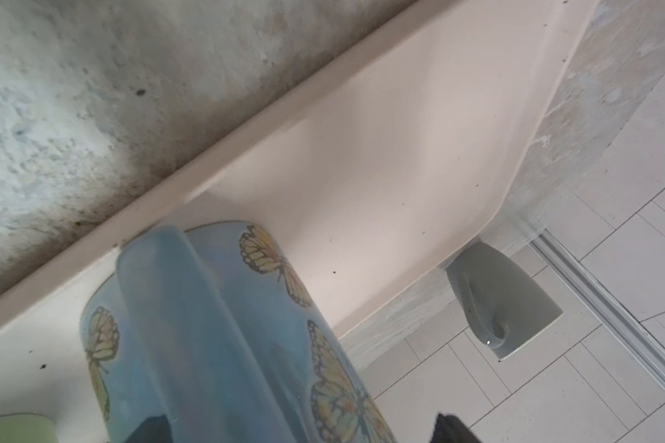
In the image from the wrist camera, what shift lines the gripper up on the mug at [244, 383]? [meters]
0.013 m to the left and 0.007 m up
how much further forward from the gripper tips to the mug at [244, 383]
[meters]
0.009 m
